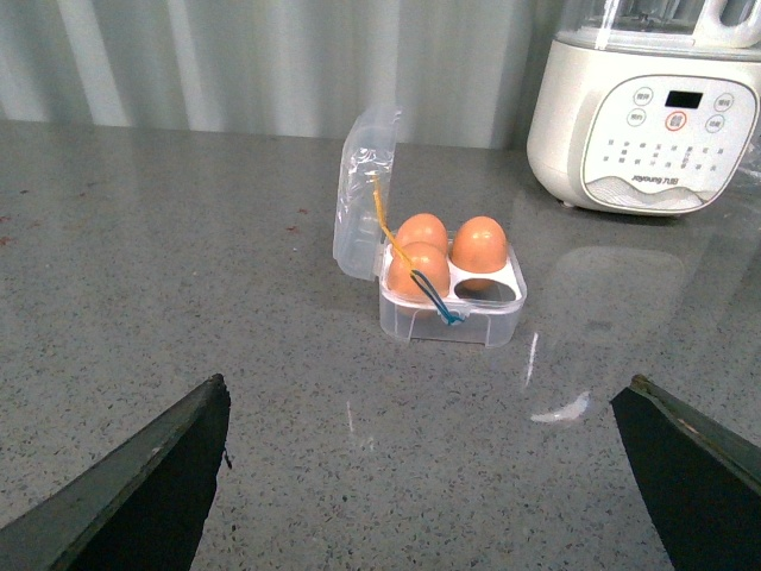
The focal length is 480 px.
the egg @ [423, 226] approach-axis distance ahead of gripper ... 248mm
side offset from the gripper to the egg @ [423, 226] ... right: 24mm
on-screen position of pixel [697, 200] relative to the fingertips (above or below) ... above
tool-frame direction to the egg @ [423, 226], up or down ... down
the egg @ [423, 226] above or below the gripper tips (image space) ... above
